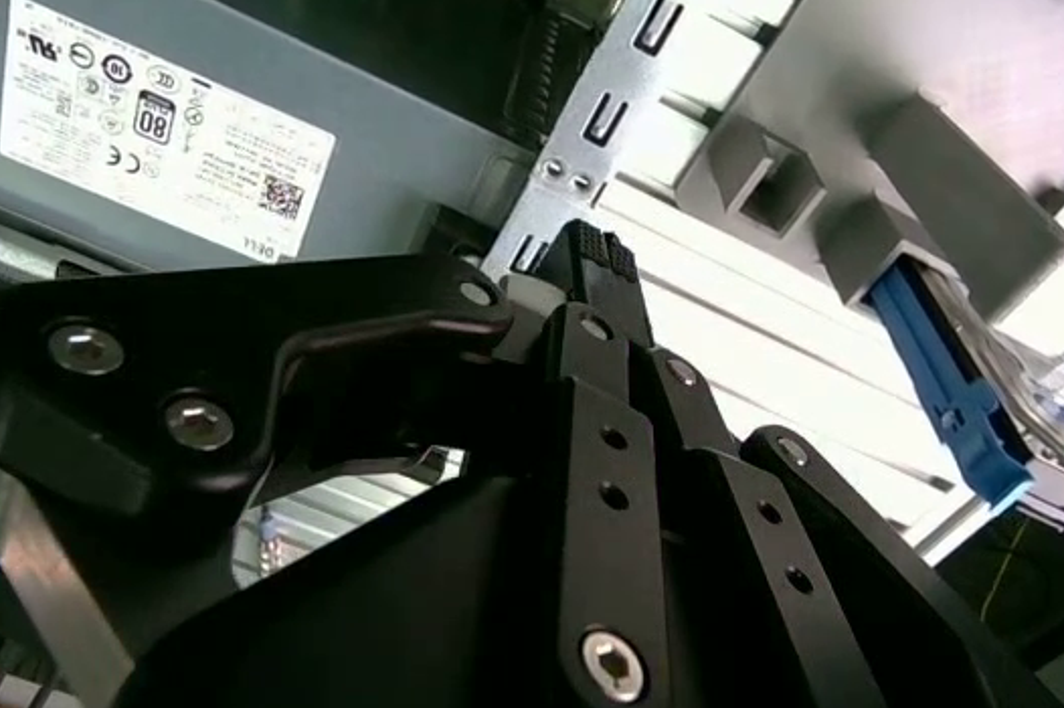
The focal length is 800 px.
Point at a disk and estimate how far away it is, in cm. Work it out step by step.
Position in the image: (955, 399)
Edge pixels: (920, 400), (977, 369)
Size in the image = sqrt((977 - 920)**2 + (400 - 369)**2) = 65 px
Actual size ~ 2.1 cm
Distance = focal length * actual size / size in the image = 800 * 2.1 / 65 = 25.8 cm
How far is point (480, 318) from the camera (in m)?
0.110
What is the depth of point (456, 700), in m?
0.064
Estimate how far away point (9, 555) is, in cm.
7.4
